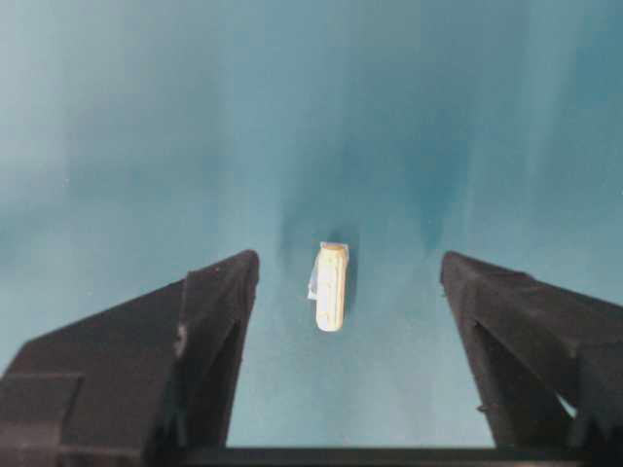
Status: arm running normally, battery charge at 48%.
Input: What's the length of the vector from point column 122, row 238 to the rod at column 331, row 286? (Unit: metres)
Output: It's about 0.053 m.
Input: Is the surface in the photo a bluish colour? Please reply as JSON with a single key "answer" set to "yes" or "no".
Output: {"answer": "yes"}
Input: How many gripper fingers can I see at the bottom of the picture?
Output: There are two gripper fingers in view.
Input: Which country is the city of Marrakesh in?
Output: Morocco
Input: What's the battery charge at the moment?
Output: The battery charge is at 48%.
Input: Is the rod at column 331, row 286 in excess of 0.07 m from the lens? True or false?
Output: true
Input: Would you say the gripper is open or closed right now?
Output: It's open.
